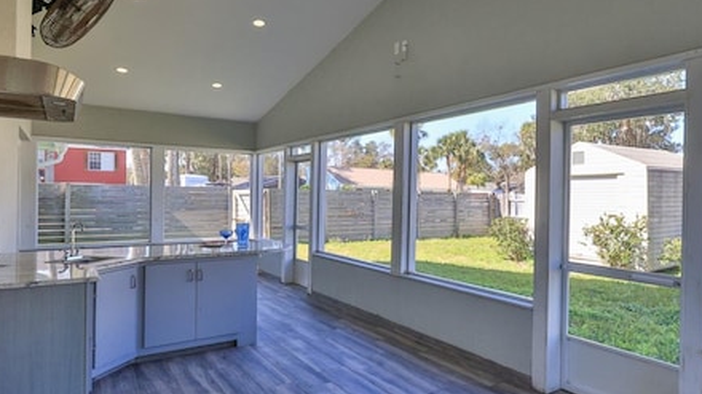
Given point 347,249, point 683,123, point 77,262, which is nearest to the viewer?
point 683,123

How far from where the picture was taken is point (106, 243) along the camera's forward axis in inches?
276

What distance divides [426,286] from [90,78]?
4.85 m

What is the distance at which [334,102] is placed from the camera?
5.61 meters

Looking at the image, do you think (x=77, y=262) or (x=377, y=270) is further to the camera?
(x=377, y=270)

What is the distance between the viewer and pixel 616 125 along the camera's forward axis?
9.34 feet

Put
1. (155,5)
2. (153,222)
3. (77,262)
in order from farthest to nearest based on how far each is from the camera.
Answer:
(153,222), (155,5), (77,262)

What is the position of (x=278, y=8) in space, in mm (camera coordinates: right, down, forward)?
(-704, -1869, 4660)

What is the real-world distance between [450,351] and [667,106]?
8.14 ft

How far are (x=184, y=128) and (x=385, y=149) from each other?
13.0 ft

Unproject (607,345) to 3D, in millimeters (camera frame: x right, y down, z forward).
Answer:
(1666, 964, 2852)

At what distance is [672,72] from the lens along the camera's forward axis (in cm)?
250

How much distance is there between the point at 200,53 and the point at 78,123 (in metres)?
2.51

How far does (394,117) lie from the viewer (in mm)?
4556

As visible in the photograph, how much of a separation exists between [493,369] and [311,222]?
3.24 metres

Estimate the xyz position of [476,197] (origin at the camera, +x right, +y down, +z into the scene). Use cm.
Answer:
(110, 0, 392)

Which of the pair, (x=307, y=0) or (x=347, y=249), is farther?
(x=347, y=249)

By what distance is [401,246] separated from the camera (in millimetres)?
4514

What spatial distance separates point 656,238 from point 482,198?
1418mm

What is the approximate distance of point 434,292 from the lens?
4.09m

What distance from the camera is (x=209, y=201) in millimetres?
7716

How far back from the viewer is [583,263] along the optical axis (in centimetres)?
301

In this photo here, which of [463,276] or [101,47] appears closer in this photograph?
[463,276]
